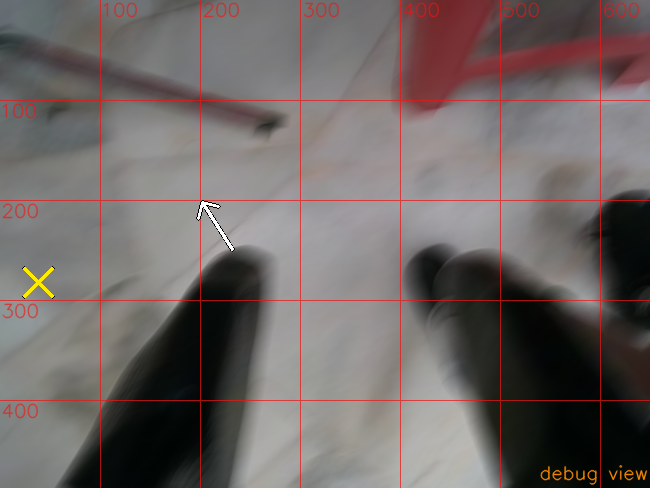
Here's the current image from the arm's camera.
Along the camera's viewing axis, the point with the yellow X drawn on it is 75.4 centimeters out.
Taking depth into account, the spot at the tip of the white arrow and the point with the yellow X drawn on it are 35.9 centimeters apart.
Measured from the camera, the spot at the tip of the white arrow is 68.8 centimeters away.
